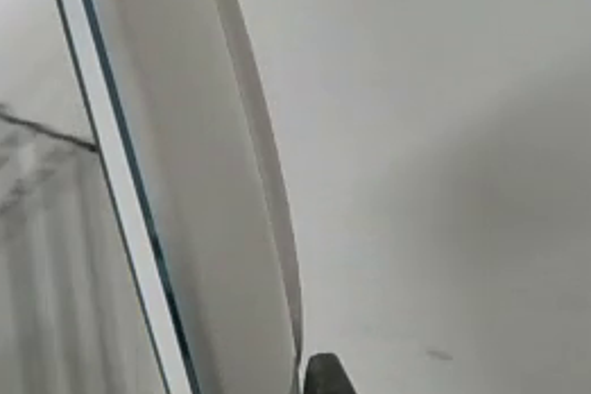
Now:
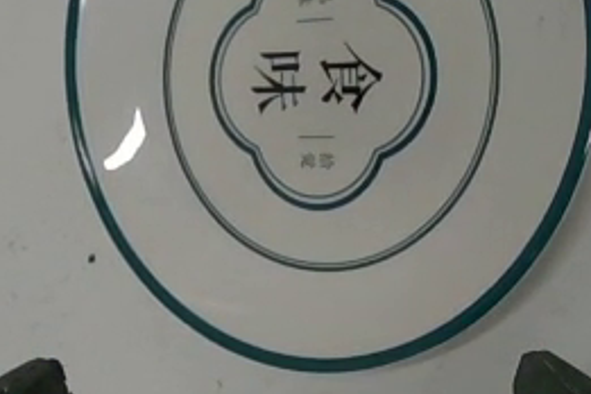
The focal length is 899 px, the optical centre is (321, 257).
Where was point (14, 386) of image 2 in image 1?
on the gripper
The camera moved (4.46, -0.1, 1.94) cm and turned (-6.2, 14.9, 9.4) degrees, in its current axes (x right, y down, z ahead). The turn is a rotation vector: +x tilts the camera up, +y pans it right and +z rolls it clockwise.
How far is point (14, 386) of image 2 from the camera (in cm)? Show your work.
In image 1: it moves with the camera, so can't triangulate
Estimated depth ≈ 12.9 cm
